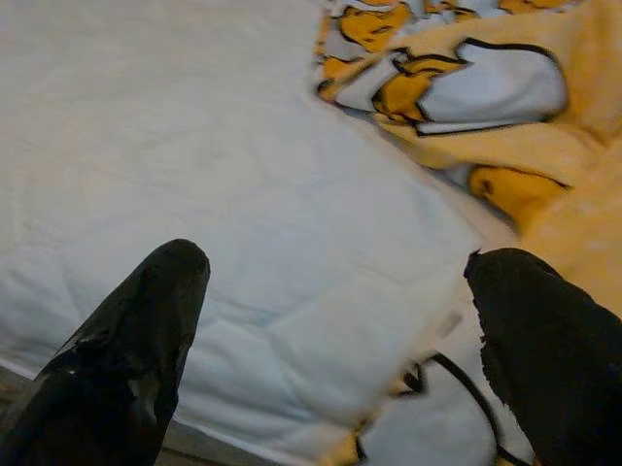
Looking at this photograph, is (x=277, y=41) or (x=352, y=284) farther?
(x=277, y=41)

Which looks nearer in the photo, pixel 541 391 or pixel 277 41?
pixel 541 391

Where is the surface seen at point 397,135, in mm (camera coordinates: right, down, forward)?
(82, -89, 372)

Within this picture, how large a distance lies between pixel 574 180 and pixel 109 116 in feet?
1.51

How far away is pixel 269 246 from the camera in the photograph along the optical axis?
0.32m

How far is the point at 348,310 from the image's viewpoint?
11.45 inches

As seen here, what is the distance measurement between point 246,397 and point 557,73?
36.6 cm

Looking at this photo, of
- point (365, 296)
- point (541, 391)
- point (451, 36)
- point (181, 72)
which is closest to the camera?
point (541, 391)

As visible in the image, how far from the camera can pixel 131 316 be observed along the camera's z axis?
6.7 centimetres

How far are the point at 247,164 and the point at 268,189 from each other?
42 millimetres

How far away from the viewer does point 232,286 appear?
0.31 m

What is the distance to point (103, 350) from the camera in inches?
2.38

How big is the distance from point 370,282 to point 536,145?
17.8 cm

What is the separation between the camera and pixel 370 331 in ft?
0.92

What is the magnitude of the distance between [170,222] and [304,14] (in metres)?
0.45

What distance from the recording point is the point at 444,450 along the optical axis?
0.825 feet

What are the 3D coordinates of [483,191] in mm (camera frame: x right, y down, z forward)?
(143, -31, 325)

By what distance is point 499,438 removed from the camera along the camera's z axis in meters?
0.24

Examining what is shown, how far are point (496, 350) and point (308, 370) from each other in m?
0.22

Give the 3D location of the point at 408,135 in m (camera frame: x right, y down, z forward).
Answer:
(0.089, -0.085, 0.358)

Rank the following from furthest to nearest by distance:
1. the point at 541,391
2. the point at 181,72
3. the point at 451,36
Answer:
the point at 181,72
the point at 451,36
the point at 541,391

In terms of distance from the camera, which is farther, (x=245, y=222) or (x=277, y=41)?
(x=277, y=41)

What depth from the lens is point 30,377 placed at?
0.34m
